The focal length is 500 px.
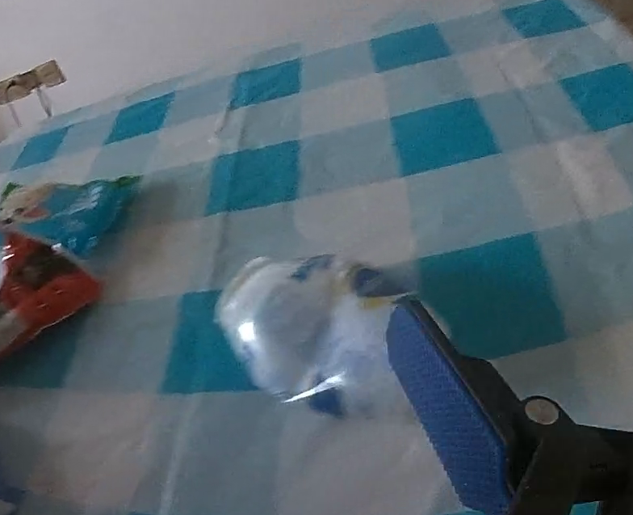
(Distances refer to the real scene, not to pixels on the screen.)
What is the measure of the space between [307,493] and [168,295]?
0.126 metres

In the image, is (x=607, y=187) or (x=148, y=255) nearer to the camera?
(x=607, y=187)

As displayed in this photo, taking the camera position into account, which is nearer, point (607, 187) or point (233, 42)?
point (607, 187)

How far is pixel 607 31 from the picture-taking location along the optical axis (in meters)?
0.284

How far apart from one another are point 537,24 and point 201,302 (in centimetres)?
30.0

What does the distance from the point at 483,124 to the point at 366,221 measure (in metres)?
0.091

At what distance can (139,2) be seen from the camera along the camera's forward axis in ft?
4.099

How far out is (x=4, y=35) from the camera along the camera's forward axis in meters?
1.303

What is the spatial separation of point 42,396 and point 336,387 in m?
0.151

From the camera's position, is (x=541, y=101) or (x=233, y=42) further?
(x=233, y=42)

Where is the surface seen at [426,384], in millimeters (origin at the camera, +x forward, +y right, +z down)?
(102, 24, 27)

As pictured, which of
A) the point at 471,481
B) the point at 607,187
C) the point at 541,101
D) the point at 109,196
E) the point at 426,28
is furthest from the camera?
the point at 426,28

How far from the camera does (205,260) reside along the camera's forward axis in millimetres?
254

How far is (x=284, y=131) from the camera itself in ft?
1.022

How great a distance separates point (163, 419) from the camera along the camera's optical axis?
0.196m

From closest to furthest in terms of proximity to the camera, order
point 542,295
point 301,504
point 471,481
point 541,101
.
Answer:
1. point 471,481
2. point 301,504
3. point 542,295
4. point 541,101

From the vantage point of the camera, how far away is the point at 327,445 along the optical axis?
0.175m

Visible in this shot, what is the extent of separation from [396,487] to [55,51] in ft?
5.458

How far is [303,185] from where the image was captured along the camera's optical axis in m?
0.272

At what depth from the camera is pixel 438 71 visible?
0.308m

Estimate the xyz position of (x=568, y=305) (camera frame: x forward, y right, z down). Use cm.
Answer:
(18.2, 10.3, 2.3)

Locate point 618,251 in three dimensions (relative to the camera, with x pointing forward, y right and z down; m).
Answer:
(0.189, 0.133, 0.004)

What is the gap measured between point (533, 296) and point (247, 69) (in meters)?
0.295
